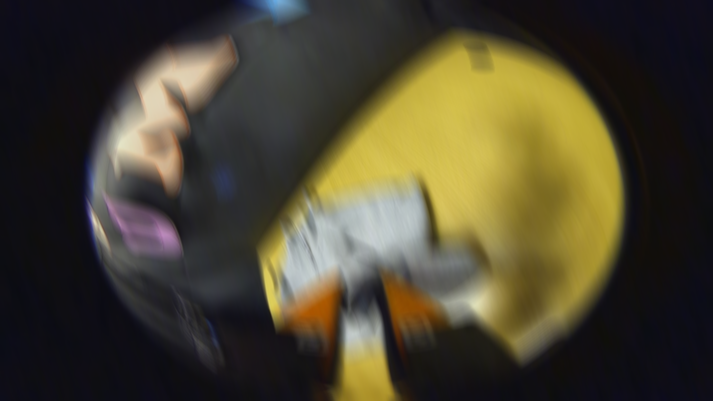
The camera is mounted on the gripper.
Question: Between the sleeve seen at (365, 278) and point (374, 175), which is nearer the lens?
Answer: sleeve seen at (365, 278)

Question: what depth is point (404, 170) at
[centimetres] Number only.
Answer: 24.4

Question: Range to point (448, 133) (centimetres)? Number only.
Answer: 19.8

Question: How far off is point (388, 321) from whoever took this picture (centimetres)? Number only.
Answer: 7.5

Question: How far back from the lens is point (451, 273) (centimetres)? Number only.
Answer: 12.9

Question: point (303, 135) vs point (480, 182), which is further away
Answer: point (303, 135)

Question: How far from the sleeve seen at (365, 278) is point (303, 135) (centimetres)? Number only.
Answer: 34.8

